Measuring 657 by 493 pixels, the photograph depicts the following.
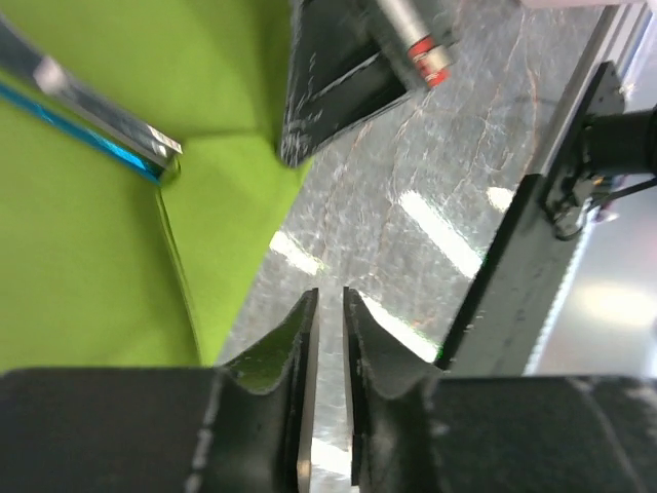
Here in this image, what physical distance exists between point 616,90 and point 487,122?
237 millimetres

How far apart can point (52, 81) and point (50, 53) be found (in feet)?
0.039

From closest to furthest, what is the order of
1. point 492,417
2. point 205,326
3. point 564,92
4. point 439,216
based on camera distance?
point 492,417 → point 205,326 → point 439,216 → point 564,92

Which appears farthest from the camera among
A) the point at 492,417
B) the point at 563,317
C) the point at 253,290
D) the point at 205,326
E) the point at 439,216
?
the point at 563,317

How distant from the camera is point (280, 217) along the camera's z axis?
0.753 feet

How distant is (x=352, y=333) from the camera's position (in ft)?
0.327

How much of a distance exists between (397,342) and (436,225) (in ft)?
0.758

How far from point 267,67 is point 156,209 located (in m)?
0.097

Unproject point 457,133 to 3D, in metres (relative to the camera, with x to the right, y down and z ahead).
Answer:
(0.097, -0.091, 0.316)

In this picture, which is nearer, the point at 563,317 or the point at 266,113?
the point at 266,113

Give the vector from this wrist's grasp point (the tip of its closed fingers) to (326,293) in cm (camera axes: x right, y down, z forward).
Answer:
(-0.3, 1.0, 10.9)

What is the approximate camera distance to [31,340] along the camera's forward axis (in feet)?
0.558

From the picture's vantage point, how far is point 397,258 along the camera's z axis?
11.48 inches

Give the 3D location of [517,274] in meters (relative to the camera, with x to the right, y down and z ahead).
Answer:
(0.176, 0.025, 0.383)

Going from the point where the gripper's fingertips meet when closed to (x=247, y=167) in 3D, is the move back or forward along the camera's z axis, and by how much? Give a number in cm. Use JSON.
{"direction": "forward", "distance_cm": 6.6}

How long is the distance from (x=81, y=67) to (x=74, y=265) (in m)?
0.086

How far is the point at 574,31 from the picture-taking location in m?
0.406

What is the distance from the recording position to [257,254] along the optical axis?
0.224 metres

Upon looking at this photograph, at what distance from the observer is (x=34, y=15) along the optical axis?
16.0 centimetres

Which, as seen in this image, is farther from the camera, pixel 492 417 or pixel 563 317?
pixel 563 317

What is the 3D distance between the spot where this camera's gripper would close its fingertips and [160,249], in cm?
9.8

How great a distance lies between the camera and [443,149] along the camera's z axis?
1.013ft

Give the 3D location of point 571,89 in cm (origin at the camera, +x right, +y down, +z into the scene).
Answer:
(24.6, -16.4, 41.3)

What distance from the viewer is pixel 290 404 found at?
6.9 cm

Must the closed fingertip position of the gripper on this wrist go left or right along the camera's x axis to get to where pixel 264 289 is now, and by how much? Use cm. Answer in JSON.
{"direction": "left", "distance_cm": 3.9}

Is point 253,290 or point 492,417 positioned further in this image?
point 253,290

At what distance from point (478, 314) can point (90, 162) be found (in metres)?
0.312
